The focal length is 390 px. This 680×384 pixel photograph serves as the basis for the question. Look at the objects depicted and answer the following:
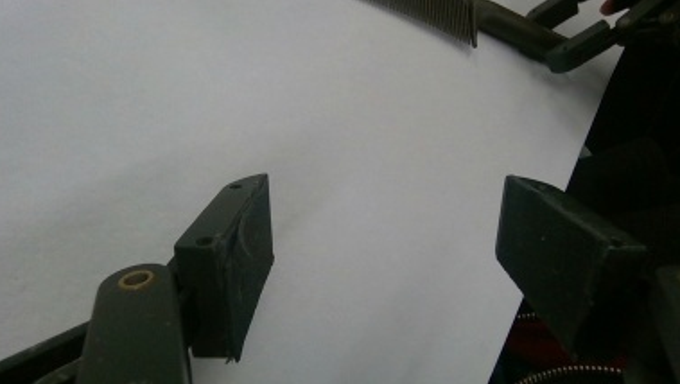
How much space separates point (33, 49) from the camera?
0.133 m

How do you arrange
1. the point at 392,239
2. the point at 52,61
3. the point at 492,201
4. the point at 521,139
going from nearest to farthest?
the point at 52,61 → the point at 392,239 → the point at 492,201 → the point at 521,139

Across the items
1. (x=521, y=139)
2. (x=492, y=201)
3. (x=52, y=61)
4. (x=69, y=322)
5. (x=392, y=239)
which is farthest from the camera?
(x=521, y=139)

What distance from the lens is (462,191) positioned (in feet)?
0.684

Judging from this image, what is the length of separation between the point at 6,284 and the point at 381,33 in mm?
202

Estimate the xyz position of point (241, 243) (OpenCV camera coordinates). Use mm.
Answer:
(-20, 11, 81)

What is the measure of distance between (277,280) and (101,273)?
0.056 meters

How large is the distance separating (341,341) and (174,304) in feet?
0.318

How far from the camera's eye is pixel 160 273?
7.1 cm

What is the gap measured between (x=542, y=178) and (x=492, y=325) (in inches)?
4.49

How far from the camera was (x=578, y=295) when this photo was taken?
76 mm

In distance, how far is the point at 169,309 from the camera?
6.1 cm

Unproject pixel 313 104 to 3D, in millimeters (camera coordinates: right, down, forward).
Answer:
(-12, -40, 182)

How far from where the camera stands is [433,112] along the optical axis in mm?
221

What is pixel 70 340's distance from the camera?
0.206 ft

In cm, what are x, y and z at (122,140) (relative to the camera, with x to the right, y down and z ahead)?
(-7.5, -1.8, 13.6)

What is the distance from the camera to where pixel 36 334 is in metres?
0.107

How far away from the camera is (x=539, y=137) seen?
0.264 m

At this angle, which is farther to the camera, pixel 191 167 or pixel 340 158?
pixel 340 158

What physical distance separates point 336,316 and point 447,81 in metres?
0.161

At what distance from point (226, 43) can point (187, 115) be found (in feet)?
0.138

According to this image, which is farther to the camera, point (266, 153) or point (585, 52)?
point (585, 52)
